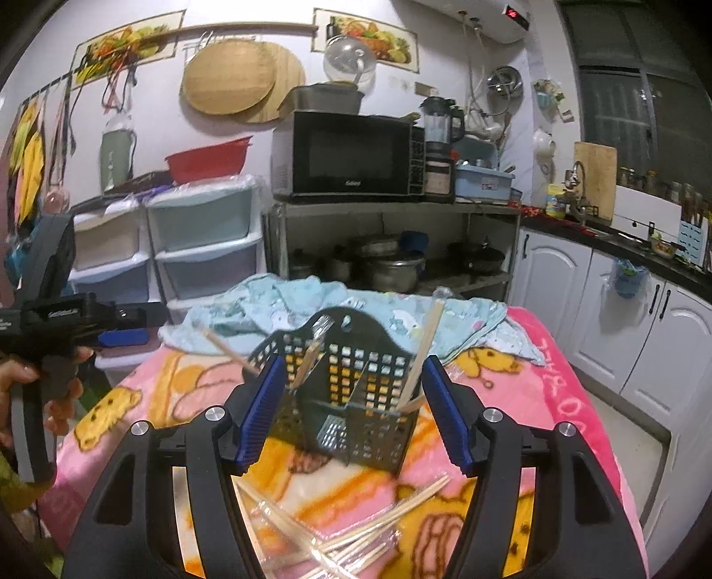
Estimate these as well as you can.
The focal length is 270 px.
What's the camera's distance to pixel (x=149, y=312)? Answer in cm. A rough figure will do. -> 16 cm or so.
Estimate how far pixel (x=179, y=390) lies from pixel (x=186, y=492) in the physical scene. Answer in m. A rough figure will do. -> Approximately 0.19 m.
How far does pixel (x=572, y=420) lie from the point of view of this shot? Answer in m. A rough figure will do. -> I'd say 0.27 m.
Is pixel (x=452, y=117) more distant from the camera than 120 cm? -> nope
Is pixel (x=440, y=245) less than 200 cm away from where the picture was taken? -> yep
